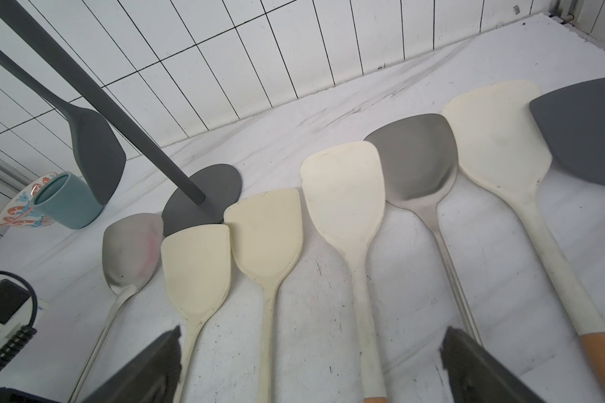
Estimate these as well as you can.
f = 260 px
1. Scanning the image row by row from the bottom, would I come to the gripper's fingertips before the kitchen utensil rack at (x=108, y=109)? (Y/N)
Y
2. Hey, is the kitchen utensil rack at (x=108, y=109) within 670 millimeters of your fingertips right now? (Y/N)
Y
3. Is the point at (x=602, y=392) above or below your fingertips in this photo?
below
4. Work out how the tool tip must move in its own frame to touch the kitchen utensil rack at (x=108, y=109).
223 millimeters to the left, 37 millimeters up and 231 millimeters forward
